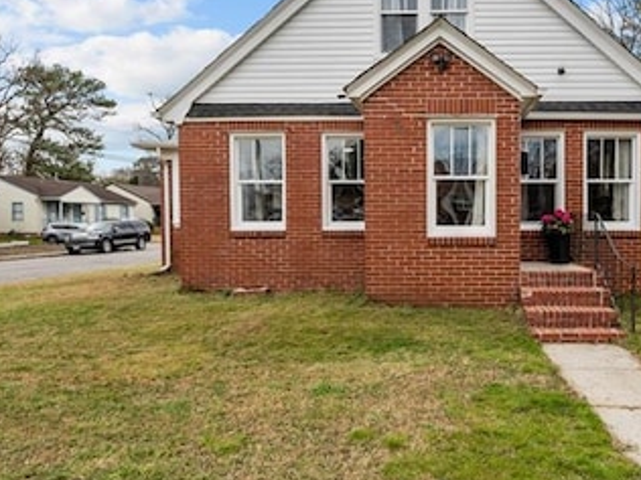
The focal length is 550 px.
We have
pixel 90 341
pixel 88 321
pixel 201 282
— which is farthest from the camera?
pixel 201 282

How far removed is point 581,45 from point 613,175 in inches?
96.3

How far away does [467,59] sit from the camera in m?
8.04

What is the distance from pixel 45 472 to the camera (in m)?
4.03

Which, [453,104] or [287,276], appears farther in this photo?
[287,276]

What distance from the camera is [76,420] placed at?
16.4 feet

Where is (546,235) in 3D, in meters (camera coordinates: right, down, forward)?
(3.91, -0.07, 8.92)

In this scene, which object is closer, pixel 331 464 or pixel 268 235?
pixel 331 464

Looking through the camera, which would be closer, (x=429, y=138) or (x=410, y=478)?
(x=410, y=478)

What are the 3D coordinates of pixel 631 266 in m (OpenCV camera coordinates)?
(5.58, 0.48, 8.99)

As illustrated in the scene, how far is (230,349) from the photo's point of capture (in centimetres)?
698

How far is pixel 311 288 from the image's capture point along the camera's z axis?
412 inches

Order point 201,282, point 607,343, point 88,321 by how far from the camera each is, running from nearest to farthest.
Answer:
point 607,343 → point 88,321 → point 201,282

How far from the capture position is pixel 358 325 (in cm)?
768

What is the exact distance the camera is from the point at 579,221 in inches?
360

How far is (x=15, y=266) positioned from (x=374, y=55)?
765 inches

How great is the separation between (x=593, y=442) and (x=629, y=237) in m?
6.54

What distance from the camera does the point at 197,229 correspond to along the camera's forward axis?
1094cm

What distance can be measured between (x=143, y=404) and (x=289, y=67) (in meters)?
6.95

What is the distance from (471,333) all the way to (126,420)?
4062 mm

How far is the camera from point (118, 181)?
75621 millimetres

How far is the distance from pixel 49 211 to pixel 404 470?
5055 cm

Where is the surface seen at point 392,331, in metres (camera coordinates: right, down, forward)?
(0.99, 1.20, 7.29)
